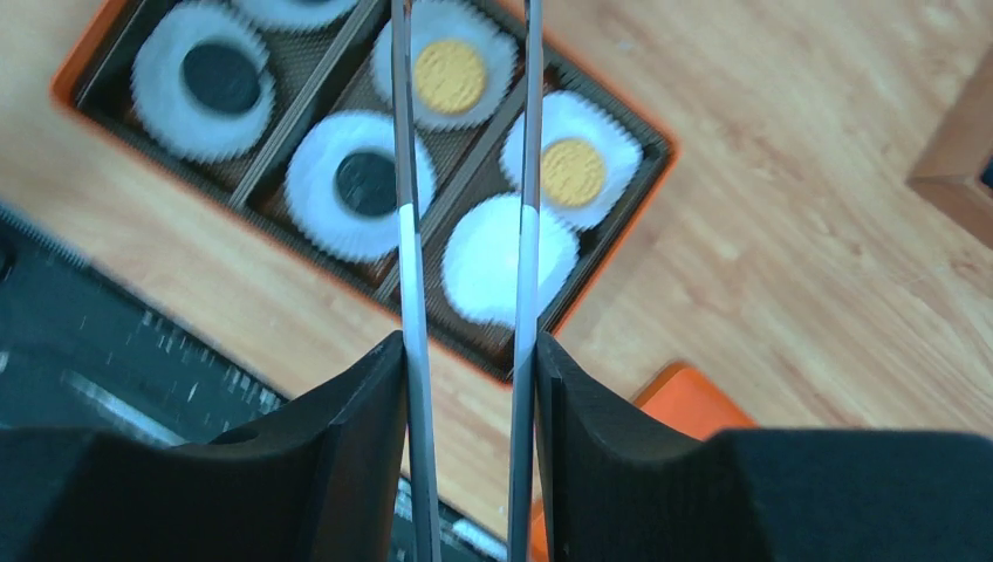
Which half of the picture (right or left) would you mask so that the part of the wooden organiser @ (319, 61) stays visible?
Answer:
right
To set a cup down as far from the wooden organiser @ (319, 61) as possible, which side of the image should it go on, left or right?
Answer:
right
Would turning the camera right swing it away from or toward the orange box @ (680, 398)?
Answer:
toward
